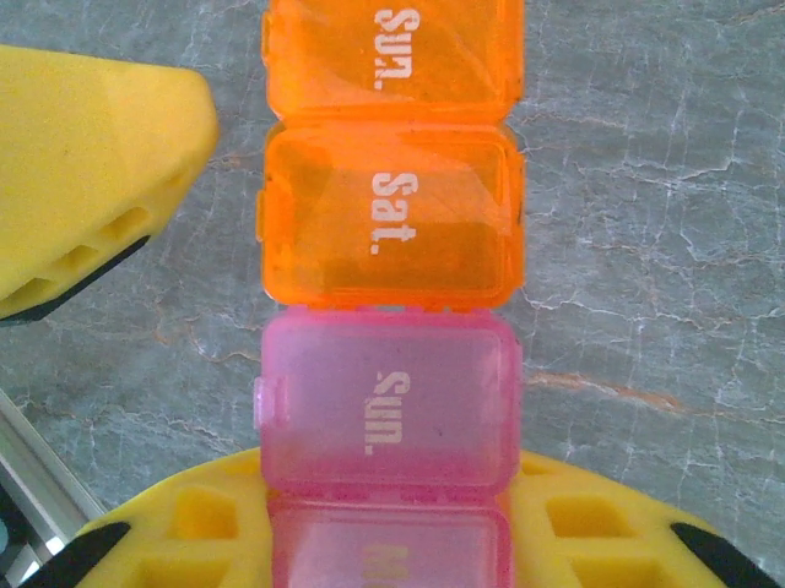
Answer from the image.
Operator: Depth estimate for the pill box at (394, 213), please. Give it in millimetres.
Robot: 72 mm.
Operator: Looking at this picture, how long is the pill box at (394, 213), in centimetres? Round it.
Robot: 4 cm.
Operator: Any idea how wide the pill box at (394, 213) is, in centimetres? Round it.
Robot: 3 cm.
